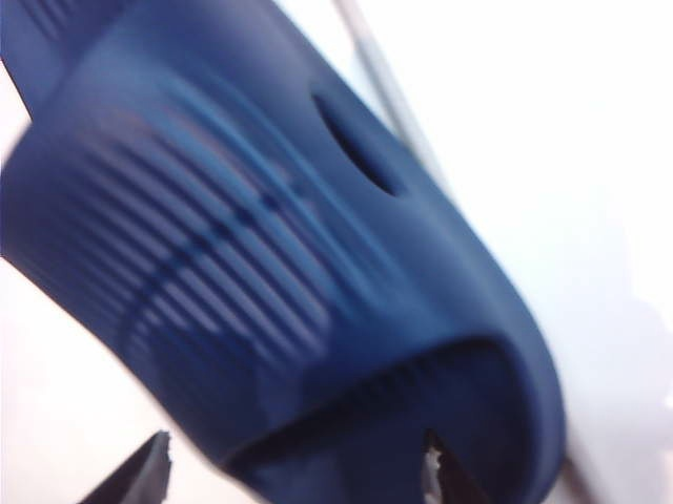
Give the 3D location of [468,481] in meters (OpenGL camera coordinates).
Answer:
(0.022, -0.040, -0.083)

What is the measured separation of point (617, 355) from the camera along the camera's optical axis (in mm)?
139

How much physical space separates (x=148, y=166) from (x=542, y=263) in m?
0.112

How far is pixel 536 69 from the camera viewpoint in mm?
141

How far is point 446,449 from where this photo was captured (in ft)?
0.295

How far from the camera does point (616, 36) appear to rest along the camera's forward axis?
0.133 metres

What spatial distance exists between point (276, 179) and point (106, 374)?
0.170m

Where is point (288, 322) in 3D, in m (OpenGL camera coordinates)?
(-0.012, -0.016, -0.107)

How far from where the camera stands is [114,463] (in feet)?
0.737

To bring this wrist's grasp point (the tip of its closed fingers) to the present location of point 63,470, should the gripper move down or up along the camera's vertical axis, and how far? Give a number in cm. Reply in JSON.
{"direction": "down", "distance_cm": 7.3}

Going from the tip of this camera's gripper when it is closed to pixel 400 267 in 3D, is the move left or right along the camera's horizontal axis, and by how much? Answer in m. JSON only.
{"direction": "right", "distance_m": 0.022}

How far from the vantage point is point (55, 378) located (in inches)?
9.28

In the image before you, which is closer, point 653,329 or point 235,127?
point 235,127

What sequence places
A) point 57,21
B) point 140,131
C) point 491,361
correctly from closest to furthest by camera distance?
point 140,131
point 491,361
point 57,21

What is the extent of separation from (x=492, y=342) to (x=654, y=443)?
6.4cm

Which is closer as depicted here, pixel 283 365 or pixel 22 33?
pixel 283 365

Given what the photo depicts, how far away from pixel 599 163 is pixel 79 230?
0.136 m

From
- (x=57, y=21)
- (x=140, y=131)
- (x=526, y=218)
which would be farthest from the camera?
(x=57, y=21)

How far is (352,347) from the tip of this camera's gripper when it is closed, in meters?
0.022

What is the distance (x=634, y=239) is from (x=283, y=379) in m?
0.104

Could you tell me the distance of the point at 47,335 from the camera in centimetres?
23.5

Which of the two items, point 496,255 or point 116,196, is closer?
point 116,196

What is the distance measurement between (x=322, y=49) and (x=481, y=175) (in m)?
0.071

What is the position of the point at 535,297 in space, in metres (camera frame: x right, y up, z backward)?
(0.059, -0.014, -0.147)

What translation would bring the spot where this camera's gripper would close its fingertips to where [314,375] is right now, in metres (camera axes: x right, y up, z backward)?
(0.003, 0.008, -0.014)

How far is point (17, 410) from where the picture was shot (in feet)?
0.819

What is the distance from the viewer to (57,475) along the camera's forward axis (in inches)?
9.52
